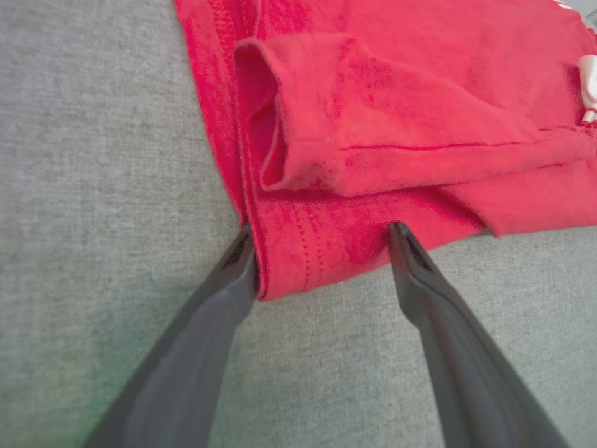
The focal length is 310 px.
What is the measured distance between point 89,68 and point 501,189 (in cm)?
16.1

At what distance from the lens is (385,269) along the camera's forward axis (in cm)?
11.6

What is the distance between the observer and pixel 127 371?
8.1 centimetres

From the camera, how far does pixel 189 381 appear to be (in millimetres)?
63

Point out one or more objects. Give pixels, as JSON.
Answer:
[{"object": "garment", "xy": [418, 124]}]

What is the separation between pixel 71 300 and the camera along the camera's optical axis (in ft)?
0.257

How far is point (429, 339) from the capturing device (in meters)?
0.071

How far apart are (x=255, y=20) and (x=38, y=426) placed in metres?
0.135

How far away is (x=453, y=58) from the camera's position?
0.154 meters

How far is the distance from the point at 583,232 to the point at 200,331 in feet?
0.797

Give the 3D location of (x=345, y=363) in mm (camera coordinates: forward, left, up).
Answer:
(105, -16, -48)

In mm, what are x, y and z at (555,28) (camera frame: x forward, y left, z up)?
(226, -214, 164)

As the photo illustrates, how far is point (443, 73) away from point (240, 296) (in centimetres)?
14.7

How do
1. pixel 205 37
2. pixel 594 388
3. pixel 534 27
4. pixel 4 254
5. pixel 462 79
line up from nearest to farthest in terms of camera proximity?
pixel 4 254
pixel 205 37
pixel 462 79
pixel 594 388
pixel 534 27

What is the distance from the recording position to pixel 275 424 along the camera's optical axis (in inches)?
3.71

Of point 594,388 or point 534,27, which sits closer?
point 594,388

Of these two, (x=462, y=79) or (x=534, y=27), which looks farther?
(x=534, y=27)

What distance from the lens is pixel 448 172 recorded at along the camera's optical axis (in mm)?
109
